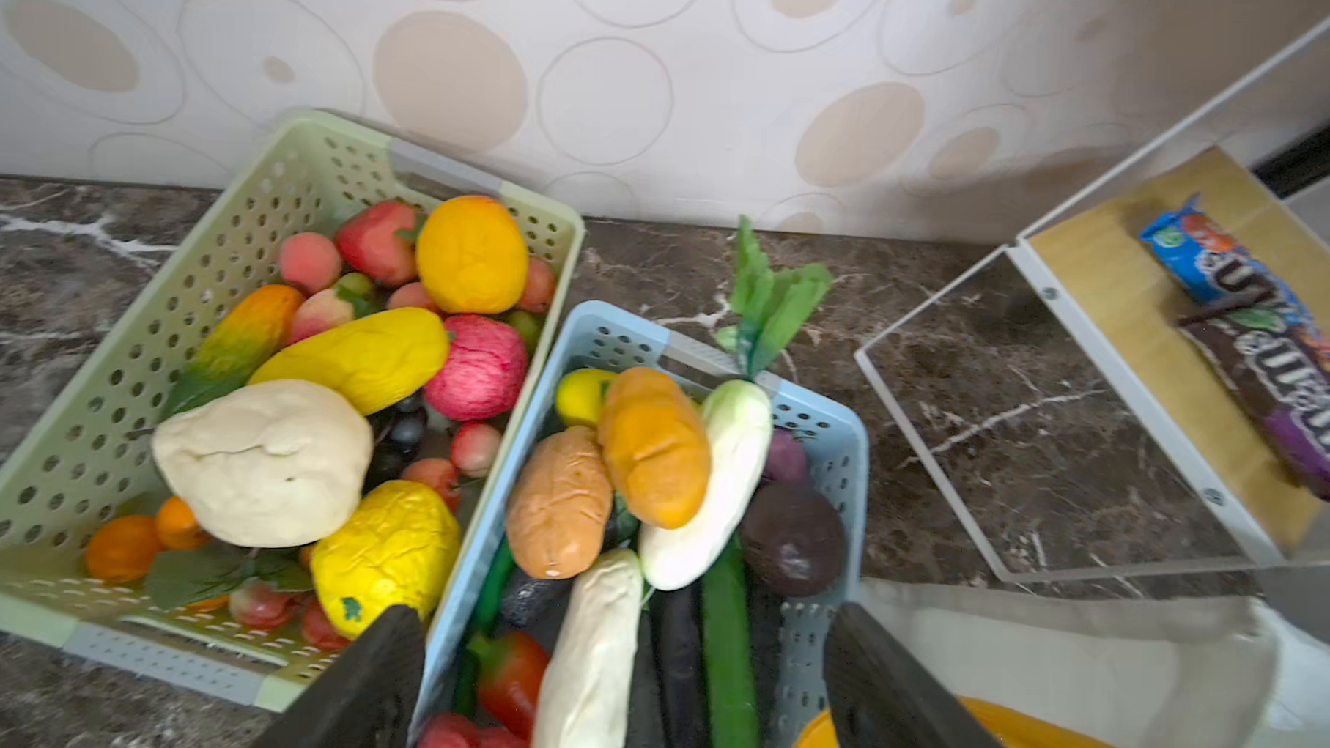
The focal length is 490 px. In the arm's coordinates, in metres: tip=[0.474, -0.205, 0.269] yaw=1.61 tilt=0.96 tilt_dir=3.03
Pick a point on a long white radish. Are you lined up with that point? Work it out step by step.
Long white radish: at (585, 683)
Where the gripper would land if lowered vertically: (533, 636)
Offset right in the picture: about 0.021 m
Offset up in the picture: about -0.019 m
Picture right, in the arm's axes = (cos(yaw), sin(yaw)) = (cos(1.61), sin(1.61)) = (-0.039, 0.999)
Picture up, in the arm's axes = (-sin(yaw), cos(yaw)) = (-0.999, -0.039)
Move = offset right * picture right + offset up * picture up = 0.021 * (-0.039, 0.999) + (-0.019) * (-0.999, -0.039) = (0.018, 0.022) m
Target = tip + move = (0.474, -0.205) + (0.018, 0.022) = (0.492, -0.183) m
Distance to move = sqrt(0.018^2 + 0.022^2) = 0.028 m
Lined up (within 0.02 m)? 0.028 >= 0.02, so no
